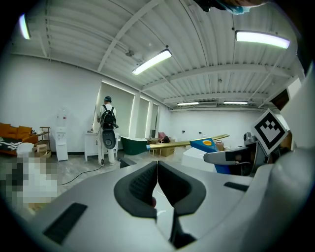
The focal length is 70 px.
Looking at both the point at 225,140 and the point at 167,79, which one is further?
the point at 225,140

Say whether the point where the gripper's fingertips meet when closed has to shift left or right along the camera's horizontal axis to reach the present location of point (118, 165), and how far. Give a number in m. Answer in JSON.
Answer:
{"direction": "left", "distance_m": 1.152}

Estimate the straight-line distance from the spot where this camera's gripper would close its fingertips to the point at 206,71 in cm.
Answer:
268.4

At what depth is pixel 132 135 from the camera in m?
3.556

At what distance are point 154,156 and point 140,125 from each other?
6.115 ft

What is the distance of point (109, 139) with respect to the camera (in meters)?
1.633

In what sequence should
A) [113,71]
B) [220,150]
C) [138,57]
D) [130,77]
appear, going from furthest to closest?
1. [220,150]
2. [130,77]
3. [113,71]
4. [138,57]

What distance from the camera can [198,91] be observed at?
327.0cm

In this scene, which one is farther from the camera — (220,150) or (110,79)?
(220,150)

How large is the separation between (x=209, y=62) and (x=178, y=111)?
4349 millimetres

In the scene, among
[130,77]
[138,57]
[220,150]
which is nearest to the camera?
[138,57]

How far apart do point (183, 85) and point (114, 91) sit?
3026mm

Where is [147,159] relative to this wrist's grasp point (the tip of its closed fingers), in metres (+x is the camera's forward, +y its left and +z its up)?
(2.476, 0.386, -1.249)

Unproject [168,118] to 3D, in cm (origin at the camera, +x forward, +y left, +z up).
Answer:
(592.1, -92.0, 46.5)

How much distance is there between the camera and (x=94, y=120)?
7.273ft

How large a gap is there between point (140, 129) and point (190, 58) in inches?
146.27

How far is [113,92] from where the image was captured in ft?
8.919

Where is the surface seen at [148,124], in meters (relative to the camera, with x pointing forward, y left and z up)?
(4.410, 0.552, -0.009)

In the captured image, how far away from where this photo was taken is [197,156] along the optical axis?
167.3cm

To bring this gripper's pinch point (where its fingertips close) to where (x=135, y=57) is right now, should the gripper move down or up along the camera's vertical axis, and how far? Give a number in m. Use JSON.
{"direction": "up", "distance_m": 2.039}

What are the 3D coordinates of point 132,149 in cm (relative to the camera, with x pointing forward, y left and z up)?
(276.1, 98.2, -97.6)

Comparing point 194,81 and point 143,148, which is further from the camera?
point 143,148

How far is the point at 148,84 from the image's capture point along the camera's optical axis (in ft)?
10.517

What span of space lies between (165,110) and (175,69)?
3.568m

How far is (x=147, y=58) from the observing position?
1.724 metres

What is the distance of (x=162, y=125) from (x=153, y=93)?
234.4cm

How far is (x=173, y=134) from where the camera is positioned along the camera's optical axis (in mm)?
5874
